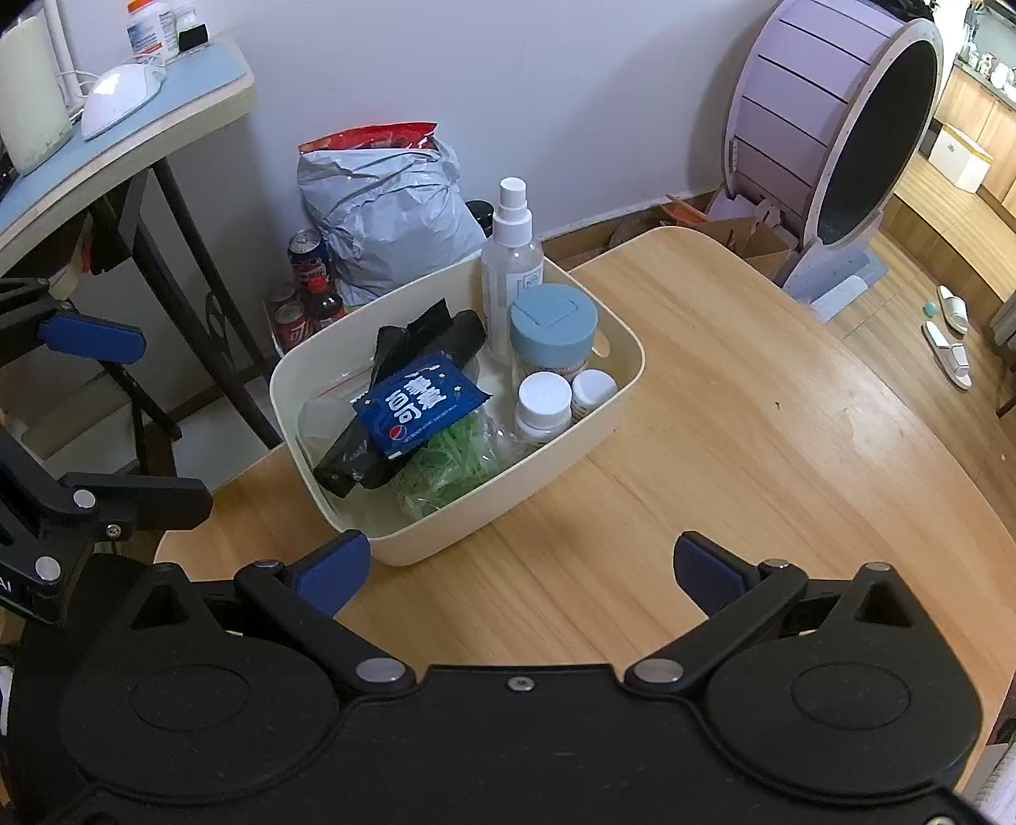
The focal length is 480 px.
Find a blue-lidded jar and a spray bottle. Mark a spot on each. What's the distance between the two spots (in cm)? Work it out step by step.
Blue-lidded jar: pixel (553, 330), depth ≈ 25.4 cm
Spray bottle: pixel (512, 267), depth ≈ 26.6 cm
Offset in the image plane ≈ 4.6 cm
Depth offset = 26.6 - 25.4 = 1.2 cm
Straight-line distance = sqrt(offset in the image plane^2 + depth offset^2) = sqrt(4.6^2 + 1.2^2) = 4.8 cm
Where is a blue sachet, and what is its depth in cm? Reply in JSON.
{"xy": [416, 403], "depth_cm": 25.9}
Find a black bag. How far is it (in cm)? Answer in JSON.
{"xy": [356, 461], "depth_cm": 24.4}
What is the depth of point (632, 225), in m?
1.132
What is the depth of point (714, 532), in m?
0.279
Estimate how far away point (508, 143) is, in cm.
80.4
